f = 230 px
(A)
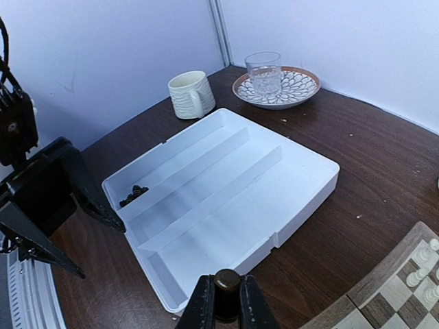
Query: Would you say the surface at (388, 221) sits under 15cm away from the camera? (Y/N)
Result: N.
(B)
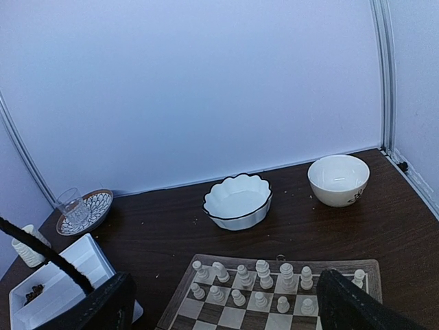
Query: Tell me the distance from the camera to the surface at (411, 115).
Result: 40.2cm.
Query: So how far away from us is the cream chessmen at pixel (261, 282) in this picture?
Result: 27.9cm.
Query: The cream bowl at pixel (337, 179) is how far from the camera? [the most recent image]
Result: 42.0cm.
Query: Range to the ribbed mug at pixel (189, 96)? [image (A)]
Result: 48.9cm.
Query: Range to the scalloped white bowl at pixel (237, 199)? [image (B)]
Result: 49.8cm.
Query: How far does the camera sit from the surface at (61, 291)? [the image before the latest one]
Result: 26.5cm.
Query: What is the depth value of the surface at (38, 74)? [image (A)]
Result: 43.5cm.
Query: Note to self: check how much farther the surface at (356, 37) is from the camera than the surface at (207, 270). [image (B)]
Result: 9.4cm.
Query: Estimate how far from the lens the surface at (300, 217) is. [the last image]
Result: 40.9cm.
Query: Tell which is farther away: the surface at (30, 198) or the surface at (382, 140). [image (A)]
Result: The surface at (382, 140).
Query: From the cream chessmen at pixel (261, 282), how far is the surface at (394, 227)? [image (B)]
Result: 24.5cm.
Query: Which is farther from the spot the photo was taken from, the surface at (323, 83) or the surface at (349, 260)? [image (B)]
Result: The surface at (323, 83).
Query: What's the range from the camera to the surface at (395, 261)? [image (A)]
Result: 19.2cm.
